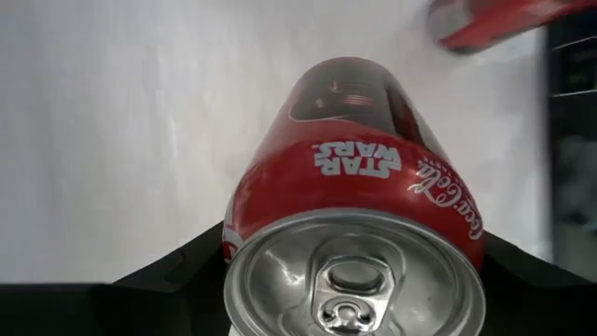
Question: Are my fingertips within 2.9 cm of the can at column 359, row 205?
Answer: no

